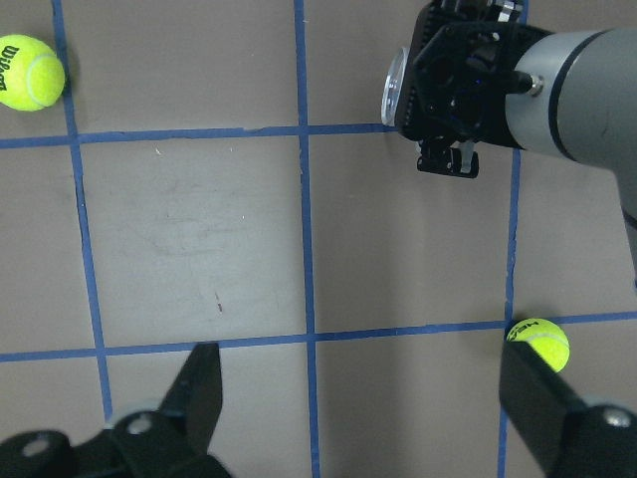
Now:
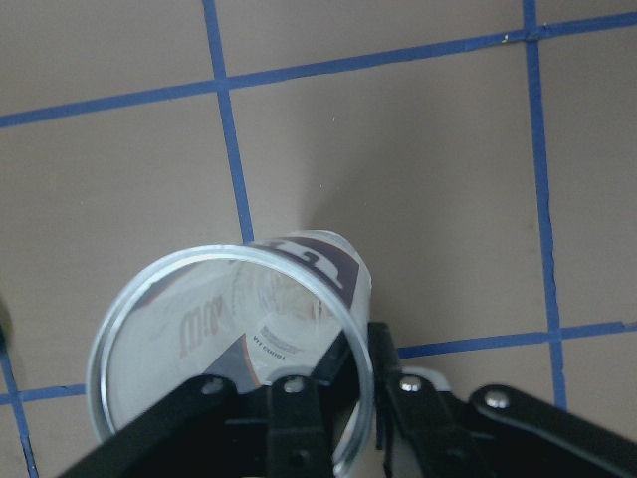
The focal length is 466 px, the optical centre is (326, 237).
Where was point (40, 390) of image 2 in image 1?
[100, 136]
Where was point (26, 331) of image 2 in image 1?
[93, 79]
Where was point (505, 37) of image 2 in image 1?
out of view
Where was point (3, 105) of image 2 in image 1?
out of view
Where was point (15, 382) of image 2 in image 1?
[77, 127]
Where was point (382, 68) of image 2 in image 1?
out of view
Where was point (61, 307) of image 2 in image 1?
[129, 60]
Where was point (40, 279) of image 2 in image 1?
[112, 32]
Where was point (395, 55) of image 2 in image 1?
out of view
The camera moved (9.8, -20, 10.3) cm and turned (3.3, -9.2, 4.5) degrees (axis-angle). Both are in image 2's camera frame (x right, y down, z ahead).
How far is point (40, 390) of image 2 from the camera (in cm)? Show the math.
In image 1: (100, 136)
Lens distortion: small
Corrected for the turn = (100, 136) rotated by (-3.3, 9.2, -4.5) degrees = (182, 183)
Disparity in y = 183 - 390 = -207 px
Pixels from centre = 183 - 237 = -54 px
Depth = (focal length · move down - pixels from centre · move ahead) / disparity = (466 · (-20) - (-54) · 10.3) / (-207) = (-9320 - (-556.2)) / (-207) = -8763.8 / (-207) = 42.3 cm
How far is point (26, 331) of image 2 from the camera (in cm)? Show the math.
In image 1: (93, 79)
Lens distortion: small
Corrected for the turn = (93, 79) rotated by (-3.3, 9.2, -4.5) degrees = (174, 132)
Disparity in y = 132 - 331 = -199 px
Pixels from centre = 132 - 237 = -105 px
Depth = (focal length · move down - pixels from centre · move ahead) / disparity = (466 · (-20) - (-105) · 10.3) / (-199) = (-9320 - (-1081.5)) / (-199) = -8238.5 / (-199) = 41.4 cm
